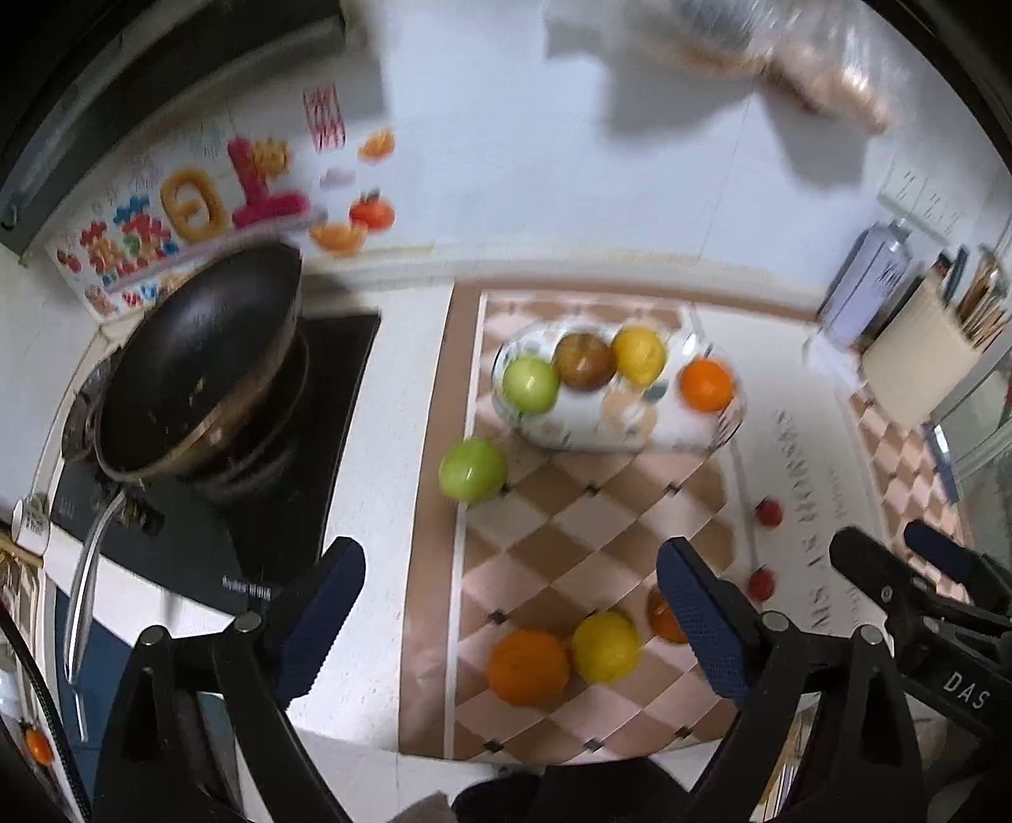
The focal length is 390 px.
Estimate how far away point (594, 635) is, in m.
0.256
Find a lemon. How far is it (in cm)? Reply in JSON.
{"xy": [606, 646], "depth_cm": 24.8}
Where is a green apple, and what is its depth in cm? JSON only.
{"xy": [473, 469], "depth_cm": 32.3}
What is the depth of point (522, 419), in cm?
38.0
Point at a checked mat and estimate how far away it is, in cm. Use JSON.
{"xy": [570, 539], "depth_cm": 34.0}
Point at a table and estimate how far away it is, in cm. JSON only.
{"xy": [405, 355], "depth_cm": 45.1}
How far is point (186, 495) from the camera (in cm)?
35.4
